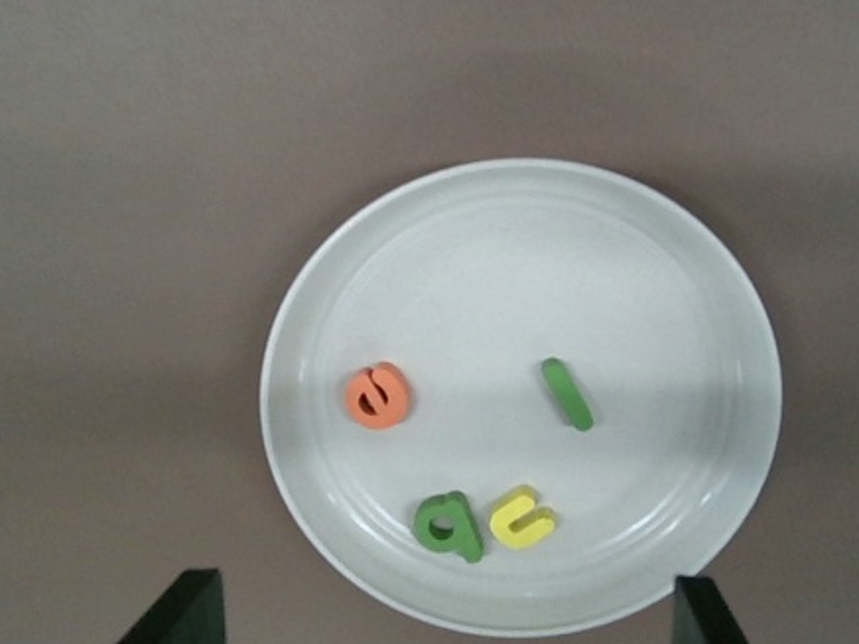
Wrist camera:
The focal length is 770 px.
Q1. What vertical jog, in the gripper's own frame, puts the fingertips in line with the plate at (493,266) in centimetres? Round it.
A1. up by 6 cm

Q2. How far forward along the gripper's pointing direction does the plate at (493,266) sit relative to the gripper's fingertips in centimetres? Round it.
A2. ~14 cm

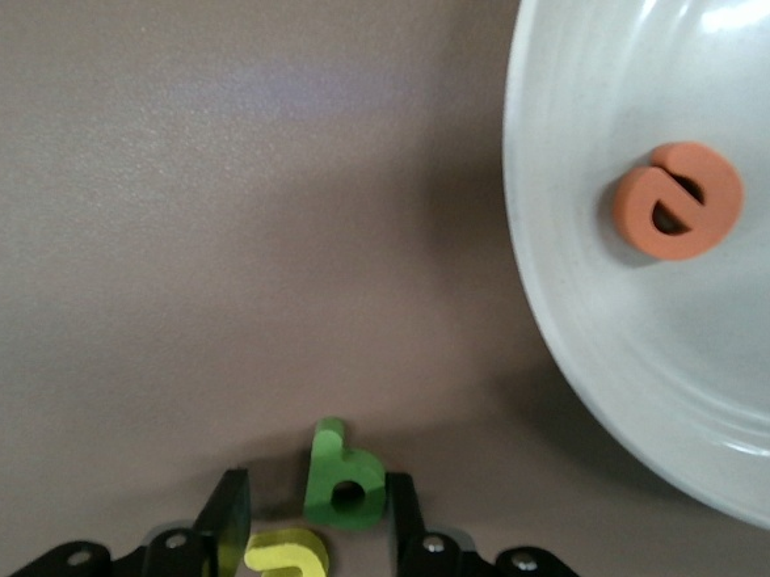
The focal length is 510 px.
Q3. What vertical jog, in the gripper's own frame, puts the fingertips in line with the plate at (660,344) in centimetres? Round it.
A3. up by 6 cm

